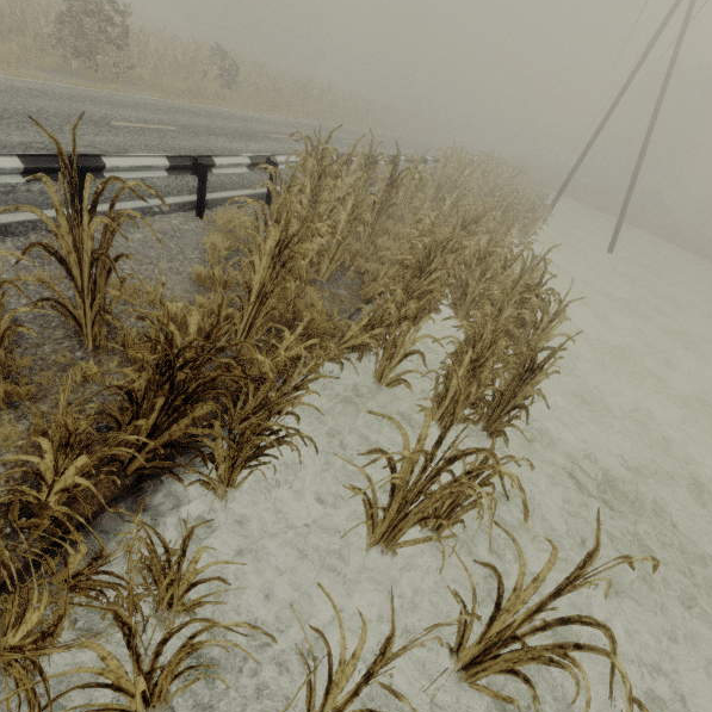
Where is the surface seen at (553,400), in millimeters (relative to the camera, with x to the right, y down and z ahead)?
(3522, 785, 6724)

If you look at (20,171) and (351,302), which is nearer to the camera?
(20,171)

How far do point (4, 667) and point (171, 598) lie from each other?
2.65 ft

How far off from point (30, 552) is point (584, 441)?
6726 millimetres

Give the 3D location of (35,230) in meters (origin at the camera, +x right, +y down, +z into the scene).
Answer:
(-4.02, -1.57, 4.85)

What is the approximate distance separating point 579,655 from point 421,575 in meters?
1.52

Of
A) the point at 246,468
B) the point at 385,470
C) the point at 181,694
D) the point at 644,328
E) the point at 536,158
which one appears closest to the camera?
the point at 181,694

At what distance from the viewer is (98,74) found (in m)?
13.2

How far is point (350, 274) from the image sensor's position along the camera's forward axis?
6622mm

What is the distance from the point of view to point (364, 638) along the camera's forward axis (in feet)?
5.49

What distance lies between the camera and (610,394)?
7.66 m

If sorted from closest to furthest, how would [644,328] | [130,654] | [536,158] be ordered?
[130,654] < [644,328] < [536,158]

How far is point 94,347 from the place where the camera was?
147 inches

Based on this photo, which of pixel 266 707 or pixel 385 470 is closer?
pixel 266 707

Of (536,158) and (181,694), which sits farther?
(536,158)

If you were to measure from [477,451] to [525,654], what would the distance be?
118 cm

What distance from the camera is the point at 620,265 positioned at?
67.8ft

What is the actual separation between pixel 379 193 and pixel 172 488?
20.7 feet

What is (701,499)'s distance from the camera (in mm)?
5815

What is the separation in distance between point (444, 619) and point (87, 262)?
416 centimetres

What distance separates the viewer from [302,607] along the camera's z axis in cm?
295

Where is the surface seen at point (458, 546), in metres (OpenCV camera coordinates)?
(1.03, 1.91, 3.80)
